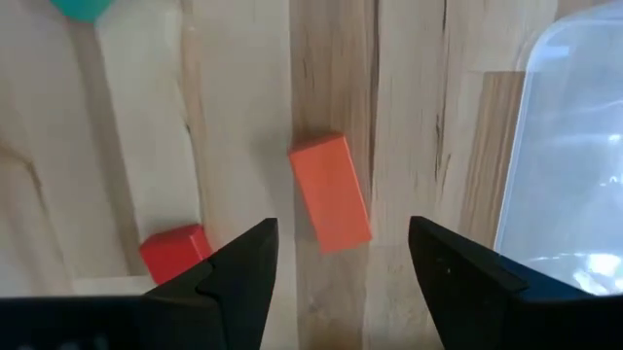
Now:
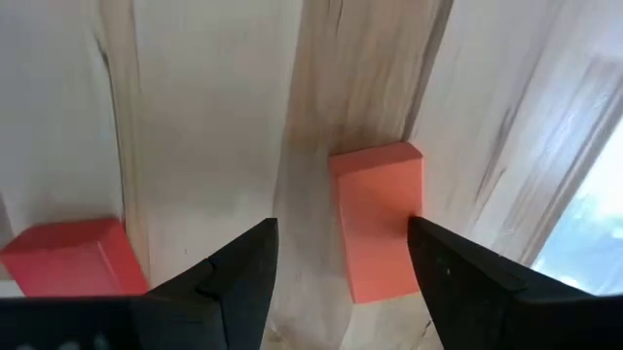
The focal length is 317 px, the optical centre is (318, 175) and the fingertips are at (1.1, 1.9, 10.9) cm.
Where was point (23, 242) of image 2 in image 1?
[149, 245]
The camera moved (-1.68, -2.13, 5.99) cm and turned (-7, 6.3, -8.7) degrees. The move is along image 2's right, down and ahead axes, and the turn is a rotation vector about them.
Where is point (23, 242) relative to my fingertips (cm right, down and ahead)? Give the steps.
In image 1: (149, 245)
Lens distortion: small
Corrected for the turn = (149, 245) rotated by (7, -6.3, 8.7) degrees = (98, 178)
Shift in x = 98 - 23 = 75 px
Pixels from centre = 98 - 318 = -220 px
Depth = (focal length * move right - pixels from centre * move ahead) / shift = (317 * (-1.68) - (-220) * 5.99) / 75 = (-532.56 - (-1317.8)) / 75 = 785.24 / 75 = 10.5 cm
Right of the camera = (x - centre x) * depth / focal length = (23 - 318) * 10.5 / 317 = -9.8 cm
Down from the camera = (y - centre y) * depth / focal length = (242 - 175) * 10.5 / 317 = 2.2 cm
Offset = (right, down, depth) - fingertips = (-9.8, 2.2, 10.5) - (1.1, 1.9, 10.9) = (-10.9, 0.3, -0.4) cm
Between the fingers? no
